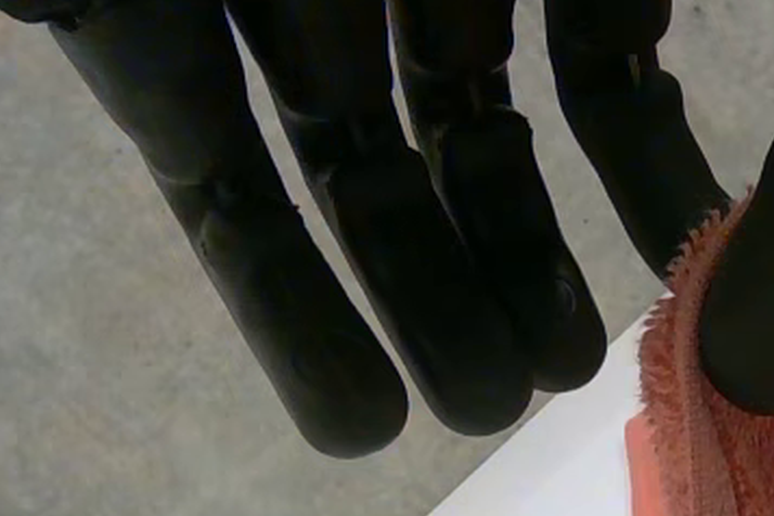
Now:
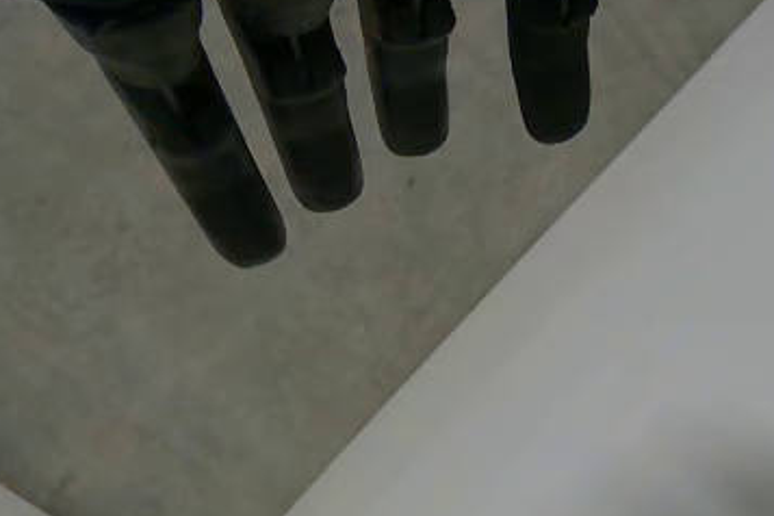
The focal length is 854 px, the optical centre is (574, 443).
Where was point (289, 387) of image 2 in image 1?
[324, 502]
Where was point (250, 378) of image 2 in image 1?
[288, 492]
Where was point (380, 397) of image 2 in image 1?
out of view
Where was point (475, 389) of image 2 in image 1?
out of view
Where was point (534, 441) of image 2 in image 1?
out of view
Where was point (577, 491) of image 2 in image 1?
out of view
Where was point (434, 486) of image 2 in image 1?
out of view
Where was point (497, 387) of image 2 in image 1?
out of view
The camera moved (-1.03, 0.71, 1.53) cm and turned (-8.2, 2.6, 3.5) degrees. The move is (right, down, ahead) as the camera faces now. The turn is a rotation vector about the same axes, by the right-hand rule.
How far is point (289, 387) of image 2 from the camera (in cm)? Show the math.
Match in image 1: (324, 502)
Lens distortion: small
With the camera's turn undone = (324, 502) rotated by (8.2, -2.6, -3.5) degrees = (282, 396)
Disparity in y = 396 - 387 = 9 px, too small to triangulate
Depth ~ 65.1 cm
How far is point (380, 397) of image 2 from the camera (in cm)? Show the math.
Match in image 1: out of view, so can't triangulate
Depth ~ 67.2 cm
